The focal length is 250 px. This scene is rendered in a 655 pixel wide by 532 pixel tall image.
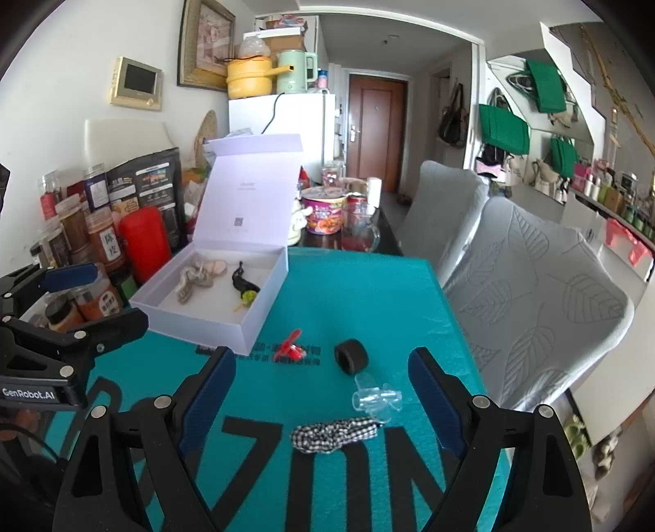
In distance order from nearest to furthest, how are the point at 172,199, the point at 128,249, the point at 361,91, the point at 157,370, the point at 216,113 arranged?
the point at 157,370
the point at 128,249
the point at 172,199
the point at 216,113
the point at 361,91

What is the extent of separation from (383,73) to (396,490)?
164.02 inches

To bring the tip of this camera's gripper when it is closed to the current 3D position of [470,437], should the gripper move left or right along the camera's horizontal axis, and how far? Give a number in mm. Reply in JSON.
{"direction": "right", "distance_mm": 44}

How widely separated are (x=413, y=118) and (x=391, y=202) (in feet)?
4.388

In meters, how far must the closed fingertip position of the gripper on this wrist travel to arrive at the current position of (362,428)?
0.157

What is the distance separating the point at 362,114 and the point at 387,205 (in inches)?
59.82

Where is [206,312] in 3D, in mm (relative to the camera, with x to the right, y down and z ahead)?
(-196, 56, 395)

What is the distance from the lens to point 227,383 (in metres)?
0.097

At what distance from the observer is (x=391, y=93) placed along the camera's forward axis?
9.780 ft

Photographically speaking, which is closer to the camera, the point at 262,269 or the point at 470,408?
the point at 470,408

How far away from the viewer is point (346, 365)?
11.81 inches

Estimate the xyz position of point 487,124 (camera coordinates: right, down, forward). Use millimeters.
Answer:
(1156, -1082, 1227)

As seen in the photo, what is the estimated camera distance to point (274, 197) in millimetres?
491

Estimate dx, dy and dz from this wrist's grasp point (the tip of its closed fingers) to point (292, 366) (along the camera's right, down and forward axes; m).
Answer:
(-0.040, 0.079, 0.189)

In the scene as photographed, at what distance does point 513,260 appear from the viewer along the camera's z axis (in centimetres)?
41.5

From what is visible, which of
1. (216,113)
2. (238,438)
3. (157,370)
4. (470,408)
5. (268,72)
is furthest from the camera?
(216,113)

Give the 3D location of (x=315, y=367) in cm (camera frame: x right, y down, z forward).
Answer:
(-0.7, 11.6, 31.9)

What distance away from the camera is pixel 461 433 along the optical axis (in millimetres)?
58

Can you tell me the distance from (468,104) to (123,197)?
222.6cm

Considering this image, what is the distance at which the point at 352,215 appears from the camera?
51.8 centimetres

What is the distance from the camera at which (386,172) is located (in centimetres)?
370.1

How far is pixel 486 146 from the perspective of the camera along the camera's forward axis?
4.618 feet

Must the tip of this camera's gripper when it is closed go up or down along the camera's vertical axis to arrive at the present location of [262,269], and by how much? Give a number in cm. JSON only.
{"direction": "up", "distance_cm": 5.7}

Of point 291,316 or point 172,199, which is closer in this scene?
point 291,316

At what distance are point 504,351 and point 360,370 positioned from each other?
30.5cm

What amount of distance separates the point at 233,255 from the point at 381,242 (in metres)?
0.378

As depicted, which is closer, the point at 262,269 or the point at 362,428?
the point at 362,428
